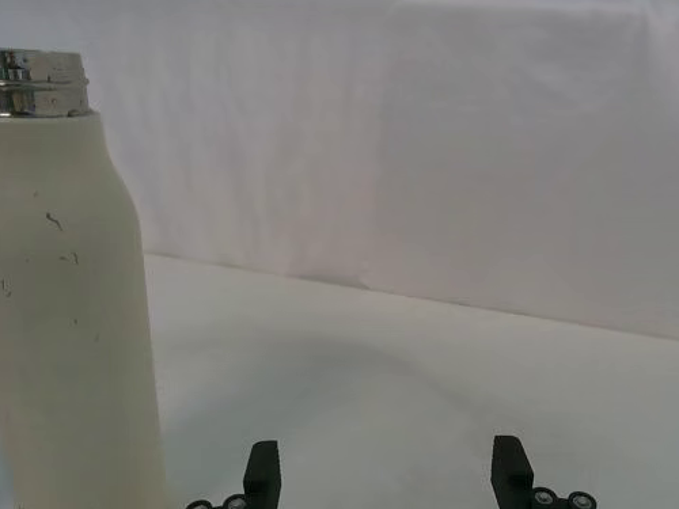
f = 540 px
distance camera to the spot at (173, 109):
0.574 meters.
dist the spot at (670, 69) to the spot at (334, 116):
0.289 meters.
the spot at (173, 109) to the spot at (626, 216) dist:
0.459 meters.
